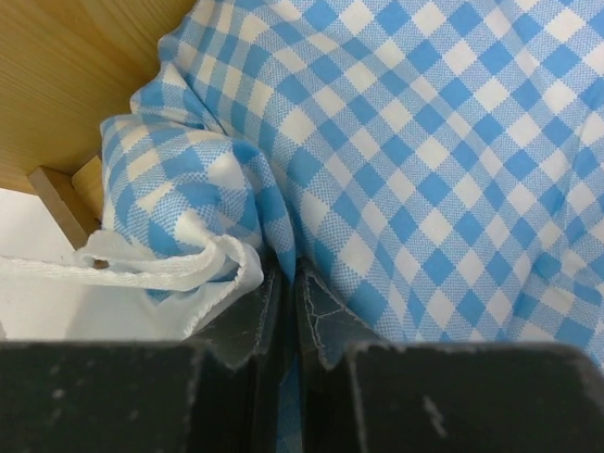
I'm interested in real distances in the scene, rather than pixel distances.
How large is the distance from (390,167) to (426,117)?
0.093ft

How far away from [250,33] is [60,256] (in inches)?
9.66

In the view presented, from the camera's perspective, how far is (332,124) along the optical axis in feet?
0.483

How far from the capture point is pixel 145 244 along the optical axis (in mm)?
112

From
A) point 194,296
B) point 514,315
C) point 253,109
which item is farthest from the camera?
point 514,315

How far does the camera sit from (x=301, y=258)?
13.9 cm

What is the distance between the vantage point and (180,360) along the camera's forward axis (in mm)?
34

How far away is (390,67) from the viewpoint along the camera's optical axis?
0.545 feet

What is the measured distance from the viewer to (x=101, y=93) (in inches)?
7.90

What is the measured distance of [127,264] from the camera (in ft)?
0.389

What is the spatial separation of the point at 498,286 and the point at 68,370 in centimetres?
16.2

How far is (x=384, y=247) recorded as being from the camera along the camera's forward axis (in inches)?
5.66

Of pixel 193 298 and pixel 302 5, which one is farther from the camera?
pixel 302 5

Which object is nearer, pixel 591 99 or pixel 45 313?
pixel 591 99

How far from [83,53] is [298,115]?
0.103m

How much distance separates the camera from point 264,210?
12.7 centimetres

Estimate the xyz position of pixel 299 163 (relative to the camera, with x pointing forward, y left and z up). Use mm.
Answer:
(137, 1, 20)

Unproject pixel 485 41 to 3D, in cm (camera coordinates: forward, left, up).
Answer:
(16.9, -7.4, 7.4)

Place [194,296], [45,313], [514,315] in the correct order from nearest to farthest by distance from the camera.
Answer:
[194,296]
[514,315]
[45,313]

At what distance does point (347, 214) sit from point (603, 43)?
0.436ft

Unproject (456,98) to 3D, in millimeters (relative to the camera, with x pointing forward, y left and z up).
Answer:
(170, -62, 52)
